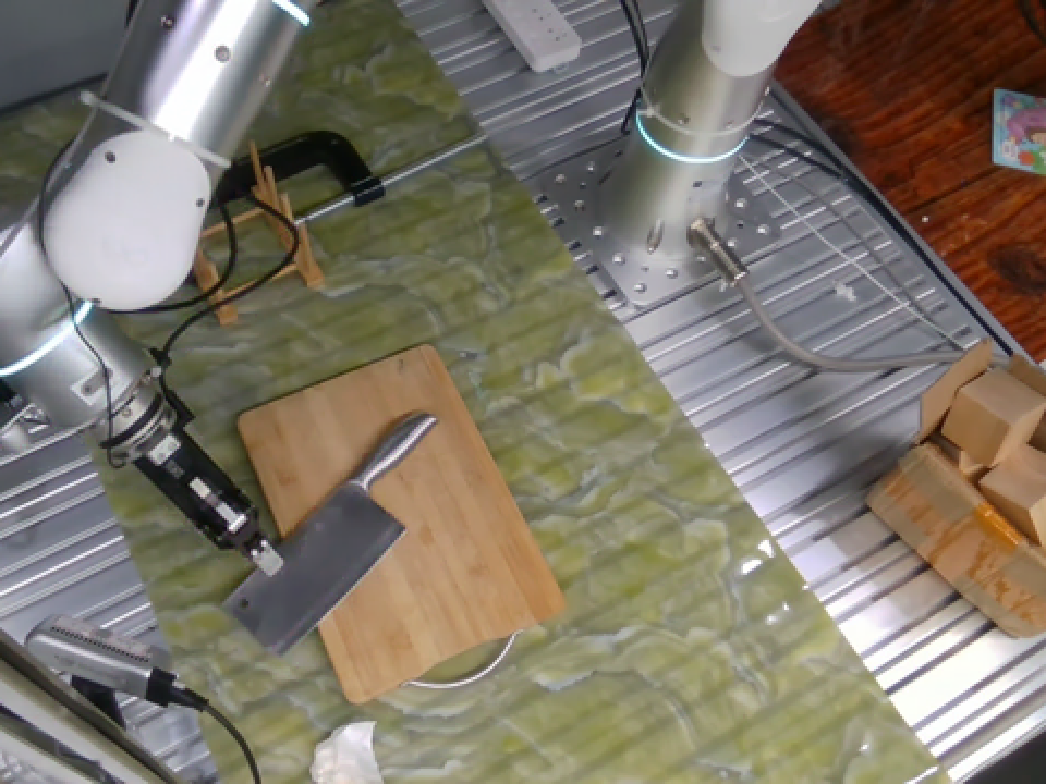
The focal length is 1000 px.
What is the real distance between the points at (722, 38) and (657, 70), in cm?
10.8
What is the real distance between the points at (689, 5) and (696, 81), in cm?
7.8
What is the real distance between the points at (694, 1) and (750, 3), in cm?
5.7
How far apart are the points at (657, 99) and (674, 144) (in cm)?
5.4
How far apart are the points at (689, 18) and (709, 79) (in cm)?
6.4
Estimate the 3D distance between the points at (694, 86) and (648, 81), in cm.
6.9
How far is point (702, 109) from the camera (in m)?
1.015
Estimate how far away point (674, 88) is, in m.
1.011
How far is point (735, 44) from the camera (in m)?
0.931
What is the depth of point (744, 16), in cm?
89.7
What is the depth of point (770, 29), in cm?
92.2
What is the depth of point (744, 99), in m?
1.008
